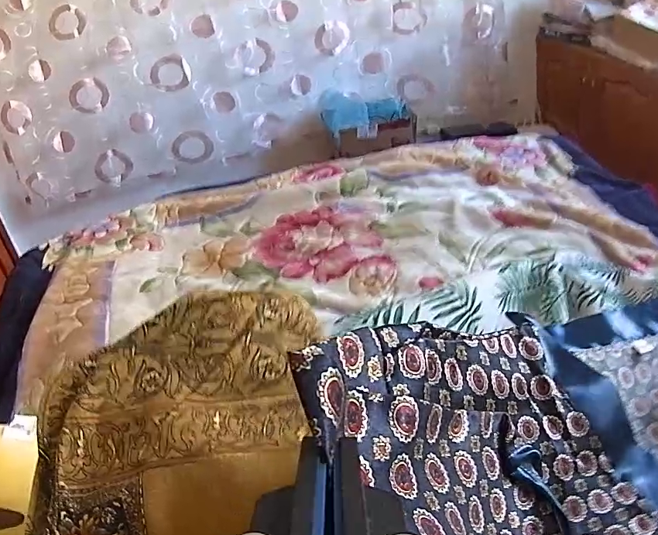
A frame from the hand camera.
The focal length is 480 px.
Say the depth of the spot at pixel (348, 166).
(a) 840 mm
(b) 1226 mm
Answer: (b)
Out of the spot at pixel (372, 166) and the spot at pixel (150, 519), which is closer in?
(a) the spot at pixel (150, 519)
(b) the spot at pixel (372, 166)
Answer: (a)
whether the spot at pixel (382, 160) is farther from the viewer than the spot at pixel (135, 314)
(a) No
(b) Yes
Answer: (b)
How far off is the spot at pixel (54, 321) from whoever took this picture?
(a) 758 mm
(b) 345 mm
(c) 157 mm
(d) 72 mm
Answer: (a)
